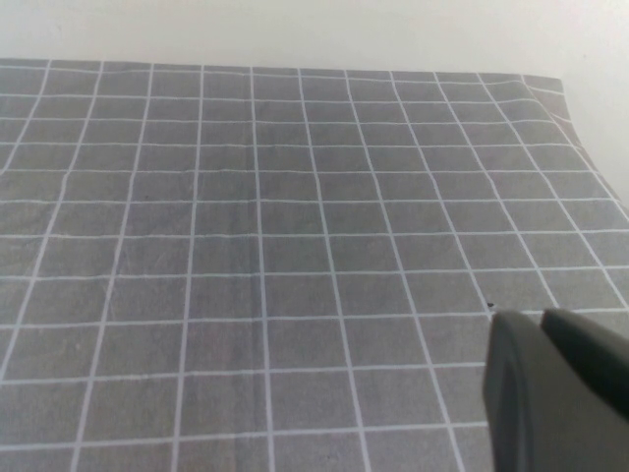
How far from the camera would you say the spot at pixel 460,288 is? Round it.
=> 40 centimetres.
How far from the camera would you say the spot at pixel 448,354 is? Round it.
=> 36 centimetres.
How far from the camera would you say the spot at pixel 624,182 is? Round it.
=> 72 centimetres.
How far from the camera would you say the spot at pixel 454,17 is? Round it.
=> 61 centimetres.
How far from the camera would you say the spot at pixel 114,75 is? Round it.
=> 58 centimetres.
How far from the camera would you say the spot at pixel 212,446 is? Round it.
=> 30 centimetres.
